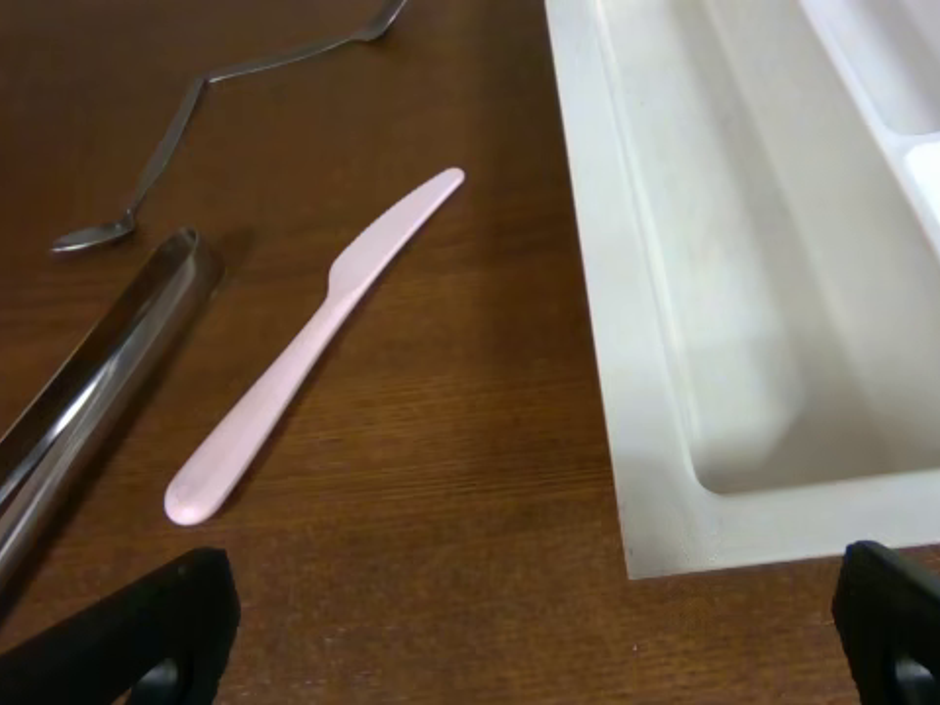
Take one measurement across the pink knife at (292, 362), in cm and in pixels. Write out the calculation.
Actual size ≈ 16.4 cm
Edges: (175, 521), (427, 182)
Size in pixels = √((427 - 175)² + (521 - 182)²) = 422 px
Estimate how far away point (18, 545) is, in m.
0.211
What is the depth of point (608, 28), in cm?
31.7
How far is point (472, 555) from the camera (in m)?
0.194
